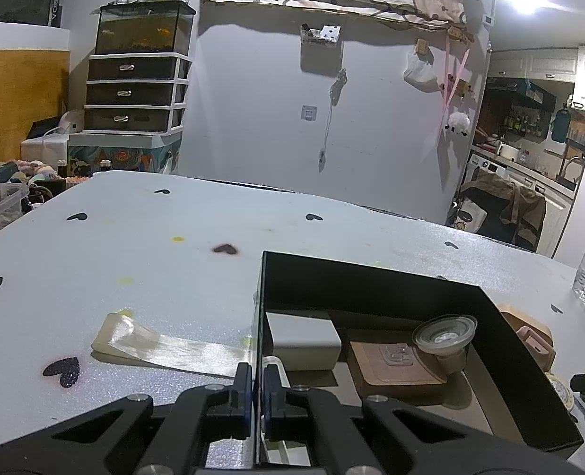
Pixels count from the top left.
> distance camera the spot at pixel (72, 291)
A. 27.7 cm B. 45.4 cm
A
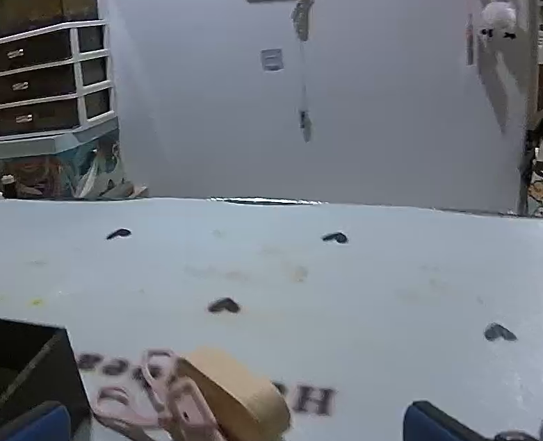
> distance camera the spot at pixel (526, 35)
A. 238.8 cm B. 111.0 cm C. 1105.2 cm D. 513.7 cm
B
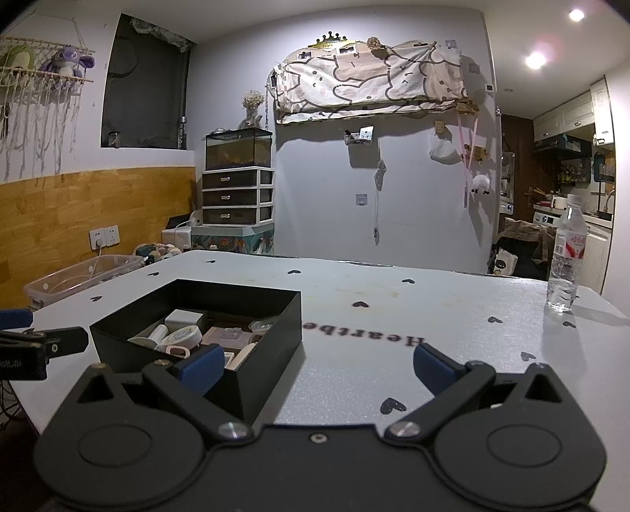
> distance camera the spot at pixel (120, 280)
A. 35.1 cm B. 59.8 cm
B
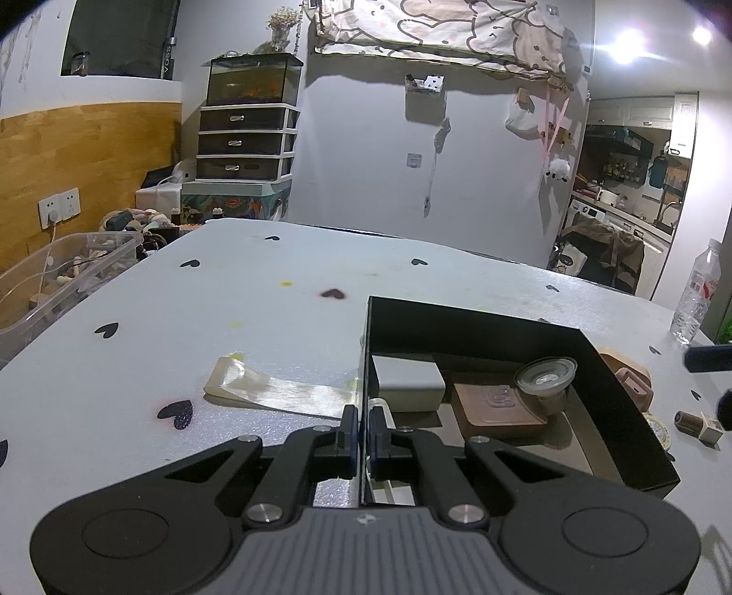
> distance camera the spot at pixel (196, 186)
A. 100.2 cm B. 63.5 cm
A
